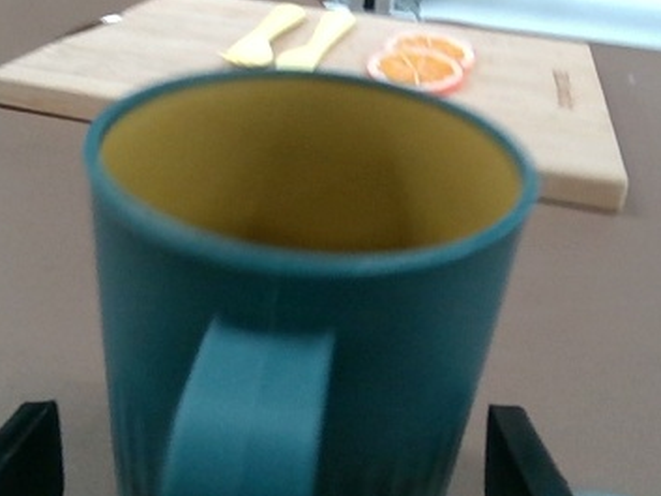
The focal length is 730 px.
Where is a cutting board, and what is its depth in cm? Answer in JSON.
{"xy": [534, 85], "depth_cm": 43.2}
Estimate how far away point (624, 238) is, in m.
0.30
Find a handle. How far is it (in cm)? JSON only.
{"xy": [240, 468], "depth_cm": 9.2}
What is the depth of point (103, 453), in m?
0.19
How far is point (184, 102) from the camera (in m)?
0.16
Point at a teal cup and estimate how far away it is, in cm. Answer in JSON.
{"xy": [306, 231], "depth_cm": 18.1}
